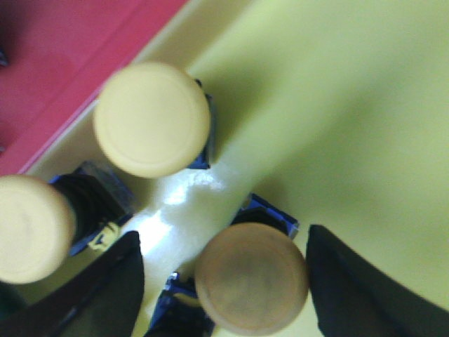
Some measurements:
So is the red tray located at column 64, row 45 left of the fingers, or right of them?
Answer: Left, I think.
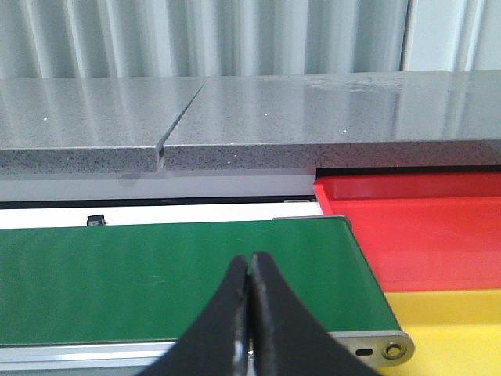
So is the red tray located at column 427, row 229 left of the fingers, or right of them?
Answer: Right, I think.
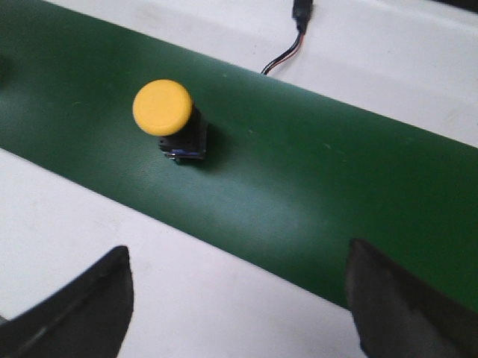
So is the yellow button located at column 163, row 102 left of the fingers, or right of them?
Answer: Left, I think.
